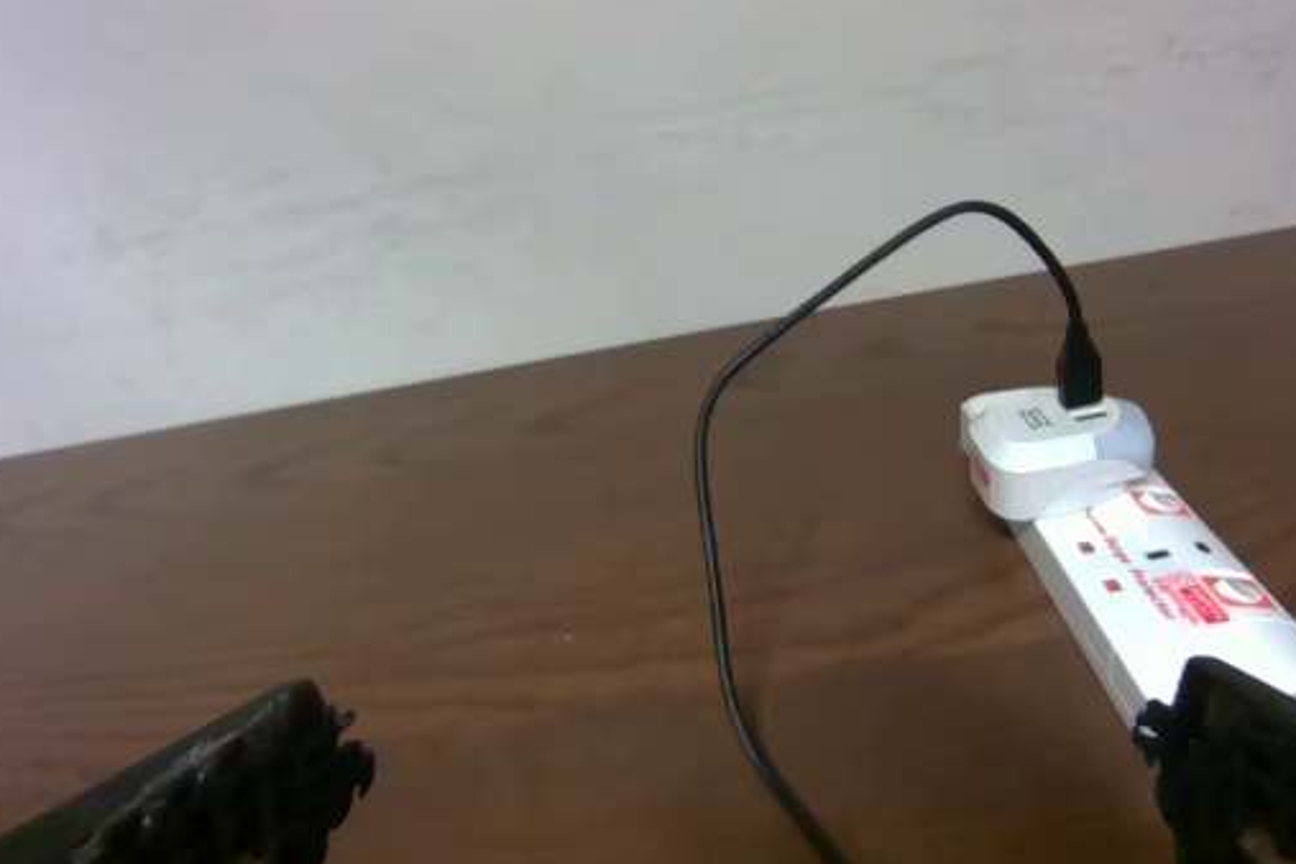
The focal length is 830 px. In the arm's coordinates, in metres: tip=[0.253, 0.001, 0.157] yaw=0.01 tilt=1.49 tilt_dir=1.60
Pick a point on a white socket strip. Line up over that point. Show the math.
White socket strip: at (1174, 591)
Where the gripper would land: below the image
Error right in the image: about 0.130 m
Error up in the image: about 0.161 m
Image right, in the arm's axes = (cos(yaw), sin(yaw)) = (cos(0.01), sin(0.01)) = (1.000, 0.010)
Image up, in the arm's axes = (-sin(yaw), cos(yaw)) = (-0.010, 1.000)
Move = error right * image right + error up * image up = 0.130 * (1.000, 0.010) + 0.161 * (-0.010, 1.000) = (0.128, 0.162) m
New position = tip + move = (0.253, 0.001) + (0.128, 0.162) = (0.381, 0.163) m
Length of the move = sqrt(0.128^2 + 0.162^2) = 0.206 m
Lined up to begin with (within 0.02 m)? 0.206 >= 0.02, so no
